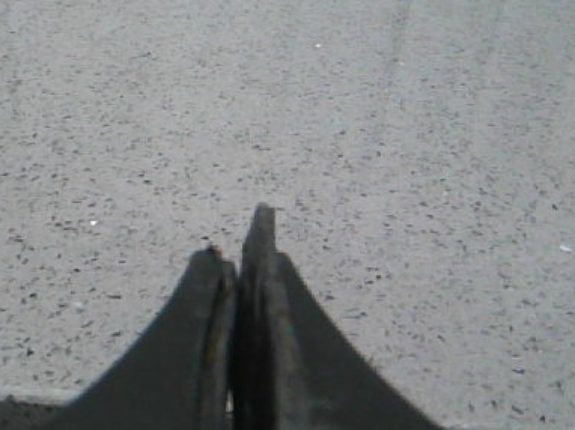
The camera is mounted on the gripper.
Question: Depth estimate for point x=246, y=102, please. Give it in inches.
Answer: around 12.6in

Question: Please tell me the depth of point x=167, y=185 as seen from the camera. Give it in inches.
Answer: around 10.3in

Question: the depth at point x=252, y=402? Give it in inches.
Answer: around 4.0in

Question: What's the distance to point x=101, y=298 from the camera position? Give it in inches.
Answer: around 8.3in

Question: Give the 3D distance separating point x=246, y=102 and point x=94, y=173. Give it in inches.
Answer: around 3.4in

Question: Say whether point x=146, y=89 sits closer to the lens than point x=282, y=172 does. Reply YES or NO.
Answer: NO

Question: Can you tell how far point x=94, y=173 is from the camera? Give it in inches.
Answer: around 10.3in

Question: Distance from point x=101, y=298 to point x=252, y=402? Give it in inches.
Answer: around 4.7in

